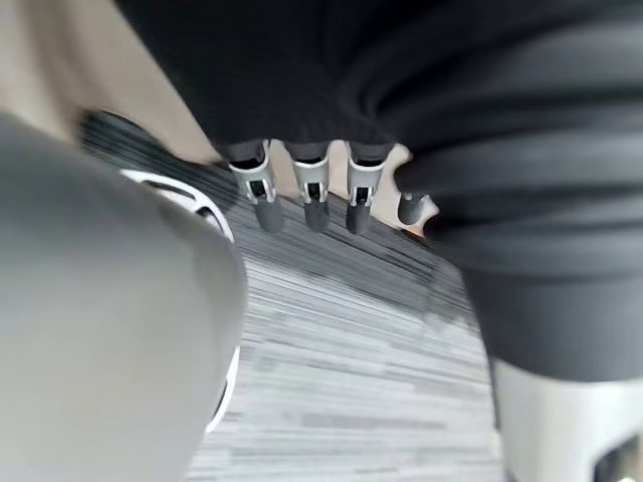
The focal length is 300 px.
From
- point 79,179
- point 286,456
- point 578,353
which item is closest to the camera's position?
point 578,353

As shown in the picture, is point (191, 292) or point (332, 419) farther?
point (332, 419)

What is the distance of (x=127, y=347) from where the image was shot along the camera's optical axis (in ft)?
0.29

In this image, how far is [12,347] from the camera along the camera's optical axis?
6.6cm

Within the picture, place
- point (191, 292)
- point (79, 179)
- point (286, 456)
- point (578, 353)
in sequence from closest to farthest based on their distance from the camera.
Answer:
point (578, 353) < point (79, 179) < point (191, 292) < point (286, 456)

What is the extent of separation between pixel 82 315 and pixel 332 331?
2.138 ft

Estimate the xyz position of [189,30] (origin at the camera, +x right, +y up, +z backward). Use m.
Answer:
(-0.029, 0.045, -0.063)

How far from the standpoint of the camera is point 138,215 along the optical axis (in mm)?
102

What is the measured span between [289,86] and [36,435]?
0.10 meters

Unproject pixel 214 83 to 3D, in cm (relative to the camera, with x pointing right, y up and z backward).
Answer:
(-2.9, 4.2, -7.6)

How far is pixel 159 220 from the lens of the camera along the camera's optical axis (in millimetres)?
109

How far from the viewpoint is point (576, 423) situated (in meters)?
0.07

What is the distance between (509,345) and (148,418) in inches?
4.23

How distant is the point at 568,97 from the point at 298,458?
0.78 metres

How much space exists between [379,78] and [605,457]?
0.10 metres

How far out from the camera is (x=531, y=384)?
0.07 metres

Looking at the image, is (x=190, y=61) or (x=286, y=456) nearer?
(x=190, y=61)

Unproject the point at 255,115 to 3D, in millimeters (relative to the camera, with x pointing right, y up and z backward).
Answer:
(-21, 38, -86)

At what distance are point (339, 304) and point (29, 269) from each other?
0.66 m

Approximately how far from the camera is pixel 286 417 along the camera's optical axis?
0.64m

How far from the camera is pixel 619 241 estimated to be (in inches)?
2.08

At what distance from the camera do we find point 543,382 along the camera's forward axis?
0.230 ft
